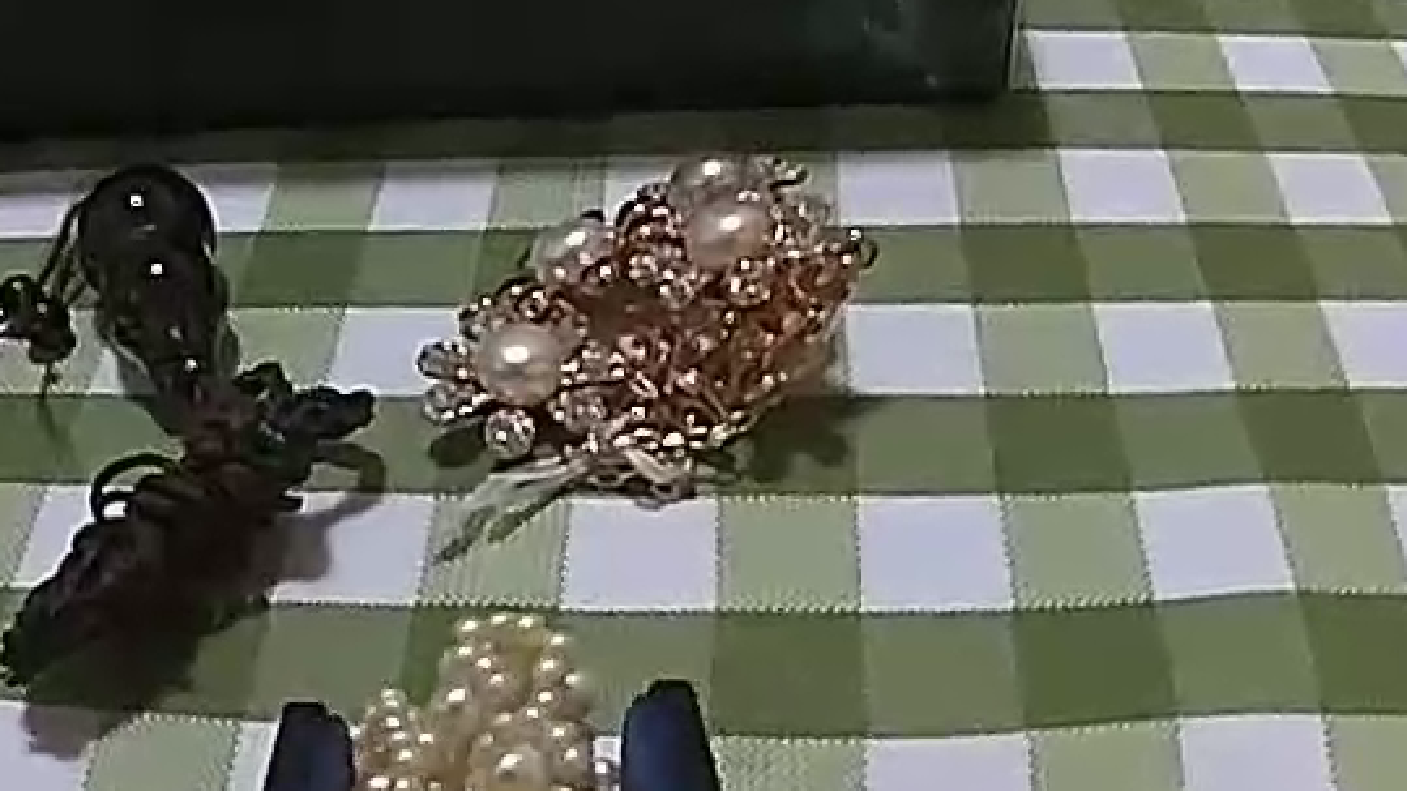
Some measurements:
Scanning sideways across the image, starting from which edge, left or right, would the box located at (x=270, y=32) turn up later? Format: JSON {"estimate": "right"}
If the image were mirrored left to right before planning, on which side, left or right, would the box located at (x=270, y=32) appear? Format: JSON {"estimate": "right"}
